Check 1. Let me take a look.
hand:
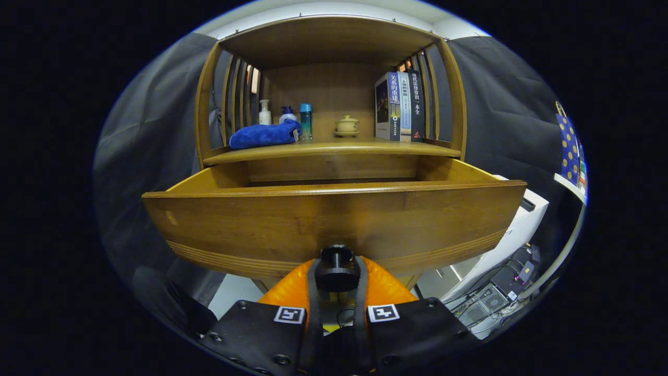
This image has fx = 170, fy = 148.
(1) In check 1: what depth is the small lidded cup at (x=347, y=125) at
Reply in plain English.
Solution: 500 mm, roughly.
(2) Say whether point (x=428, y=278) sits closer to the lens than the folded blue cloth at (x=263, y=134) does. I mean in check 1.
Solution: No
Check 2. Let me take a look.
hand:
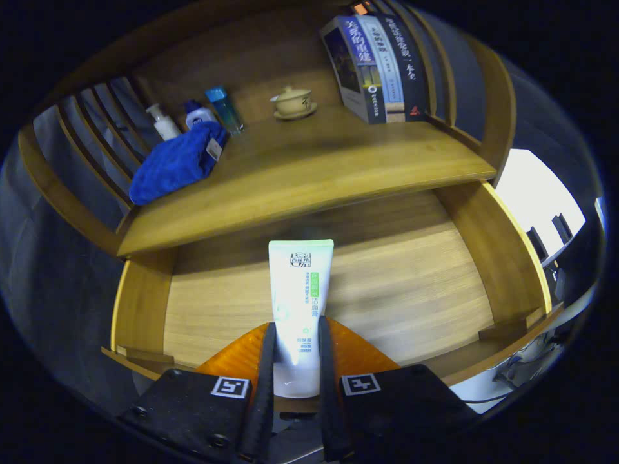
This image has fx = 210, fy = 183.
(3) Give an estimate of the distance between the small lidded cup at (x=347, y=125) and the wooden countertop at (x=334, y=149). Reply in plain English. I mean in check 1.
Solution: ~278 mm
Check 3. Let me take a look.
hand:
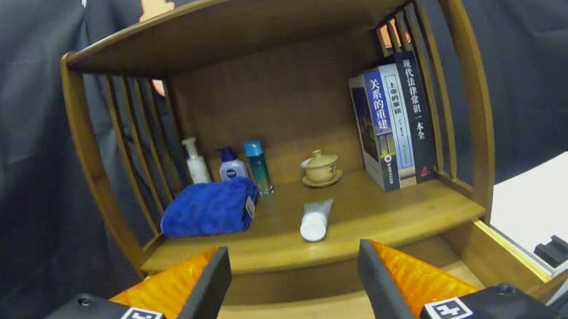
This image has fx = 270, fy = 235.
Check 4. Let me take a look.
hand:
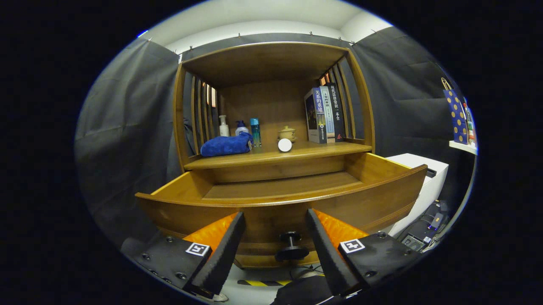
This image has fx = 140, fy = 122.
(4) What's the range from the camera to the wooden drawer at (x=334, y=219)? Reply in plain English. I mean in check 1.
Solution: Depth: 144 mm.
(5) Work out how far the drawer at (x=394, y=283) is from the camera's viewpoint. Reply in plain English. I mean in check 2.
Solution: Roughly 244 mm from the viewpoint.
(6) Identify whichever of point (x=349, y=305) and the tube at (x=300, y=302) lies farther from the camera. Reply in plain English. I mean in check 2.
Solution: Point (x=349, y=305) is deeper.
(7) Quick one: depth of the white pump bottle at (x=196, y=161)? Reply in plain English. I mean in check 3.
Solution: Approximately 631 mm.
